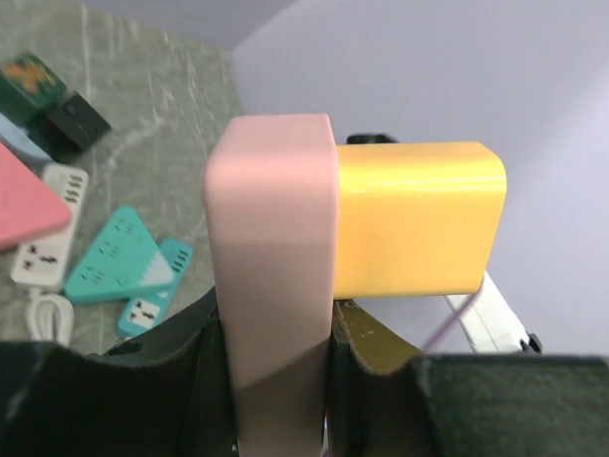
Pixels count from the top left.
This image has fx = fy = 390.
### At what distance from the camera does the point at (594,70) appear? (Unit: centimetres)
approximately 58.3 cm

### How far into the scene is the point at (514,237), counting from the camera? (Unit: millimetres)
approximately 677 mm

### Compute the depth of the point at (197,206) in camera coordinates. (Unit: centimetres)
approximately 70.5 cm

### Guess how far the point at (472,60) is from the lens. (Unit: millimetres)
approximately 668 mm

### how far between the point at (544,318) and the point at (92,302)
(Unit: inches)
approximately 28.2 in

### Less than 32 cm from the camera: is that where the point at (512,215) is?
no

